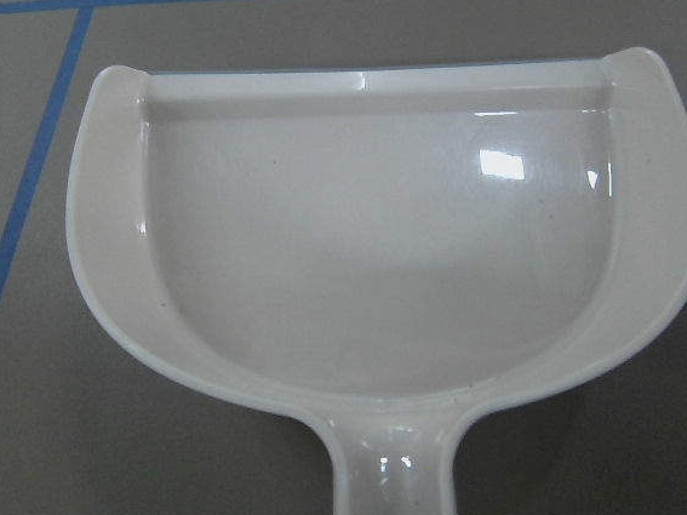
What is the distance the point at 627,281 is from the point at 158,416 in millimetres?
199

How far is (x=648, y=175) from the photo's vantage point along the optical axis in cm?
23.1

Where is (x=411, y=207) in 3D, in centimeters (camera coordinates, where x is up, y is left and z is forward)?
(2.2, -3.0, 24.6)

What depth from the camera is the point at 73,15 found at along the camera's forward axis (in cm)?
35.0

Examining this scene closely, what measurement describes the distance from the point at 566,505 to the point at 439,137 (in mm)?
161

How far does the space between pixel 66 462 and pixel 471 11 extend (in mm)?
302

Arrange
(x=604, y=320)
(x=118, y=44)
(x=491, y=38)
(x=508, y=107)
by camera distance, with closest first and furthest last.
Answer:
(x=604, y=320)
(x=508, y=107)
(x=491, y=38)
(x=118, y=44)

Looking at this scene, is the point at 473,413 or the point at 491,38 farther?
the point at 491,38

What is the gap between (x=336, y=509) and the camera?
147 millimetres

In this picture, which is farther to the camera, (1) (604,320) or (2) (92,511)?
(2) (92,511)

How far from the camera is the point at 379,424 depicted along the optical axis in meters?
0.16

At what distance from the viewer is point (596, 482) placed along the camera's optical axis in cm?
21.3

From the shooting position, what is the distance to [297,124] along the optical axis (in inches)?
10.50

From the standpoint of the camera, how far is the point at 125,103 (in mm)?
257

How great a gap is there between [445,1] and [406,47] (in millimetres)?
40

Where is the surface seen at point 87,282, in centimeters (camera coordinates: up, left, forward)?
(-0.8, 8.4, 18.6)

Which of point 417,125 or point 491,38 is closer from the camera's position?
point 417,125

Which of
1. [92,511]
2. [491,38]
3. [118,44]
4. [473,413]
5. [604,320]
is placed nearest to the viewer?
[473,413]

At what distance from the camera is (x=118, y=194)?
0.771ft

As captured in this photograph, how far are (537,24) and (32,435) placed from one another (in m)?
0.32

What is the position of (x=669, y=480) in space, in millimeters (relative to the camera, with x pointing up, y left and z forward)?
(-84, -123, 210)

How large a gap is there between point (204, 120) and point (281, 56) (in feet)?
0.24

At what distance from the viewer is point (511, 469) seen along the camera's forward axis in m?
0.22
